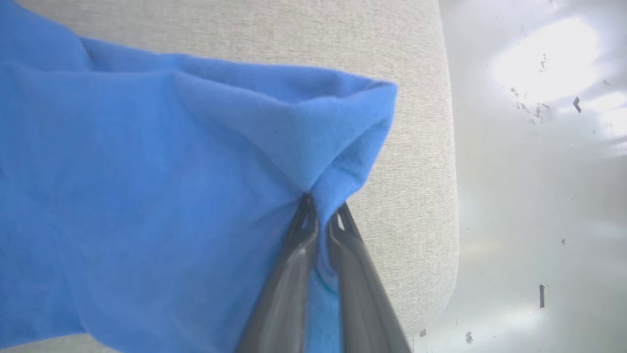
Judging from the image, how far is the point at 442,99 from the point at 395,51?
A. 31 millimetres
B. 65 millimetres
B
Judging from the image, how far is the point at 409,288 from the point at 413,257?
26 millimetres
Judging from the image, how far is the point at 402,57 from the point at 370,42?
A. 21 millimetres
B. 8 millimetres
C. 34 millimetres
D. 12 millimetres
C
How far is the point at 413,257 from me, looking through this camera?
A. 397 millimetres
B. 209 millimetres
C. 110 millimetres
B
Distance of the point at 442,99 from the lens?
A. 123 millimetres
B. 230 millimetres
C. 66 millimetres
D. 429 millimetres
B
